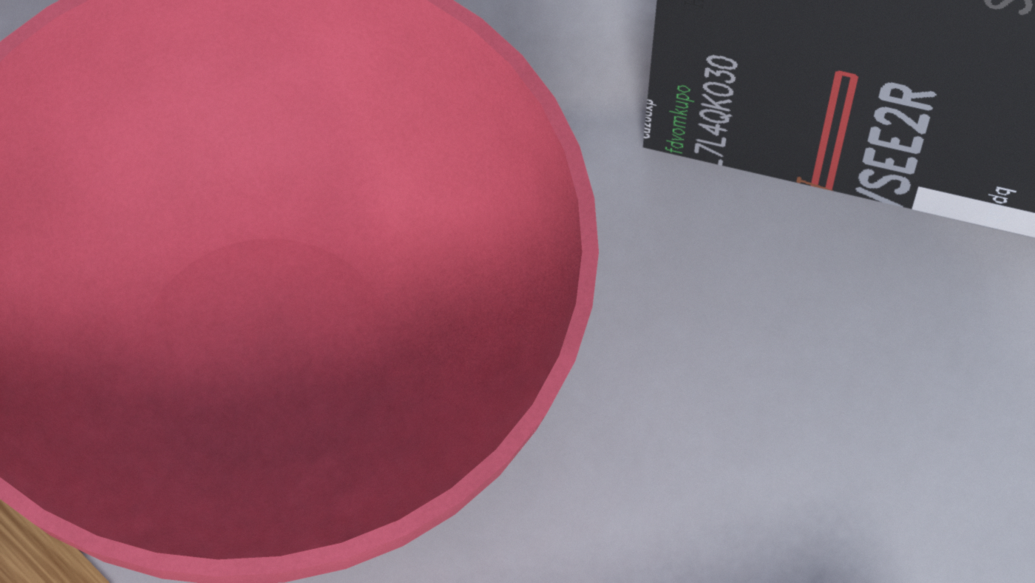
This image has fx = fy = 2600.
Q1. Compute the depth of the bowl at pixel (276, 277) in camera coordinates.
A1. About 51.4 cm

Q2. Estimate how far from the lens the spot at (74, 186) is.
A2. About 50.7 cm

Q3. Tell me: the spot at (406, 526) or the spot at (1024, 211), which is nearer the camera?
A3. The spot at (406, 526)

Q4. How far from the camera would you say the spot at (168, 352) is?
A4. About 50.6 cm

